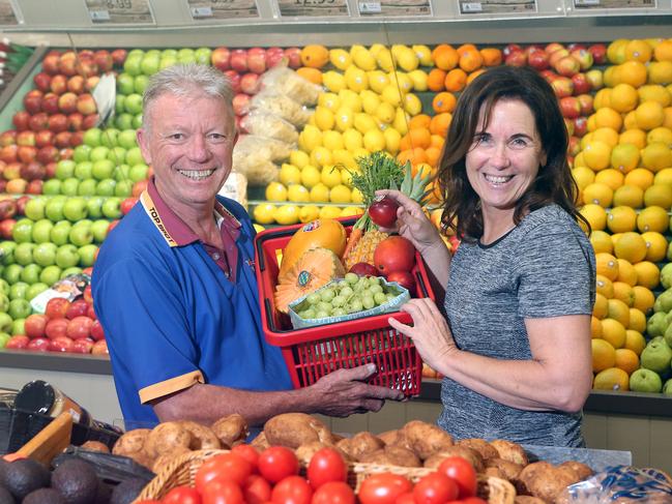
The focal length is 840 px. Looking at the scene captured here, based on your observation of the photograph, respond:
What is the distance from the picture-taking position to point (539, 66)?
4.54m

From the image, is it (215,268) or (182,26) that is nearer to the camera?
(215,268)

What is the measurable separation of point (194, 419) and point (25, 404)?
0.47 m

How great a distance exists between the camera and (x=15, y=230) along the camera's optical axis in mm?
5016

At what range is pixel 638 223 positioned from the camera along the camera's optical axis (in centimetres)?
420

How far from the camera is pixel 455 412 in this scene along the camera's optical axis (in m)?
2.50

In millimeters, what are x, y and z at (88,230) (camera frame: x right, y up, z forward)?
(-1442, 127, 4918)

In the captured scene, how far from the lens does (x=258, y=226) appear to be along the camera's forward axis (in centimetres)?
460

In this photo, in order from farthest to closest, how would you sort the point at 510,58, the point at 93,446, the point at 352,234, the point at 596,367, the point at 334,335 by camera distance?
1. the point at 510,58
2. the point at 596,367
3. the point at 352,234
4. the point at 334,335
5. the point at 93,446

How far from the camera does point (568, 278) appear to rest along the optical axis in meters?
2.16

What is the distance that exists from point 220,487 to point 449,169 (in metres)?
1.47

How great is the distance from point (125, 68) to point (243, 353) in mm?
2999

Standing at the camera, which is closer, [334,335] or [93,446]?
[93,446]

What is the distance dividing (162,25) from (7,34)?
3.33 ft

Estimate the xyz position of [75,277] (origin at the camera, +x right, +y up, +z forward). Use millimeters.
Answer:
(-1484, -147, 4801)

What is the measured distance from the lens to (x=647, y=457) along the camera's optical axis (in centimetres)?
370

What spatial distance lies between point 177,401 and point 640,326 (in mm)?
2477

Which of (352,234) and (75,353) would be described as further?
(75,353)

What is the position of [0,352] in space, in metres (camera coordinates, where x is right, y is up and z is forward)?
(-1.81, -0.54, 4.56)

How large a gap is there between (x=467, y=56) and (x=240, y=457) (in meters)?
3.40

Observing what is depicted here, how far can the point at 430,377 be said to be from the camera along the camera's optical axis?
13.0 ft

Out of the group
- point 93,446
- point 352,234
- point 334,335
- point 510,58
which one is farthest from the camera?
point 510,58

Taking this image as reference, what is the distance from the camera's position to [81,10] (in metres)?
5.09
